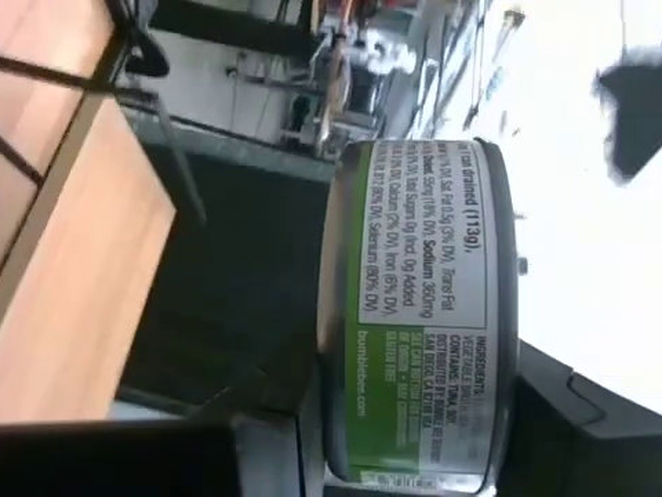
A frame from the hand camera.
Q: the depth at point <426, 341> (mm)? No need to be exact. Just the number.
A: 72
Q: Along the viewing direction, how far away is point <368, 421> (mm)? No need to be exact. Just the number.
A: 75
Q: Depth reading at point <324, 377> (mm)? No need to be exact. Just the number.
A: 76
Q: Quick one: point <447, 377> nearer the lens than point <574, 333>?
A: yes
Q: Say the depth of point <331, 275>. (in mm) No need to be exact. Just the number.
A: 78
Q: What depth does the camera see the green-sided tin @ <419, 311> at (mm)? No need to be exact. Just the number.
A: 73
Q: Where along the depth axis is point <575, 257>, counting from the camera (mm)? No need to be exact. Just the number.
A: 2524
